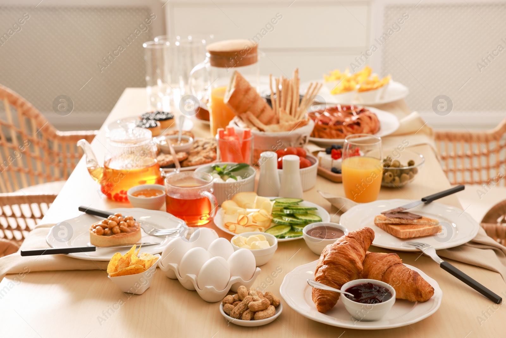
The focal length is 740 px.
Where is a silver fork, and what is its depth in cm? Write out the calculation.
Location: (454, 270)
Edge pixels: (404, 241), (500, 302)
Span in the image = √((500 - 404)² + (302 - 241)²) = 114 px
Real span ≈ 19.5 cm
Depth = focal length · real span / span in the image = 740 · 19.5 / 114 = 126.6 cm
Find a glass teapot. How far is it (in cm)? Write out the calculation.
Location: (124, 162)
Edge pixels: (91, 177), (155, 148)
Span in the image = √((155 - 91)² + (177 - 148)²) = 70 px
Real span ≈ 15.0 cm
Depth = focal length · real span / span in the image = 740 · 15.0 / 70 = 158.6 cm
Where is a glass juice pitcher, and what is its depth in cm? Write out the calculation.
Location: (222, 75)
Edge pixels: (212, 135), (241, 40)
Span in the image = √((241 - 212)² + (135 - 40)²) = 99 px
Real span ≈ 26.8 cm
Depth = focal length · real span / span in the image = 740 · 26.8 / 99 = 200.3 cm
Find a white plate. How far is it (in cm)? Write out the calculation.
Location: (341, 316)
Edge pixels: (280, 293), (434, 311)
Span in the image = √((434 - 280)² + (311 - 293)²) = 155 px
Real span ≈ 24.4 cm
Depth = focal length · real span / span in the image = 740 · 24.4 / 155 = 116.5 cm
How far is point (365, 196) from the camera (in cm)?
159.3
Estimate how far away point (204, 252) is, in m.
1.253
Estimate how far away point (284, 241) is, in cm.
141.3
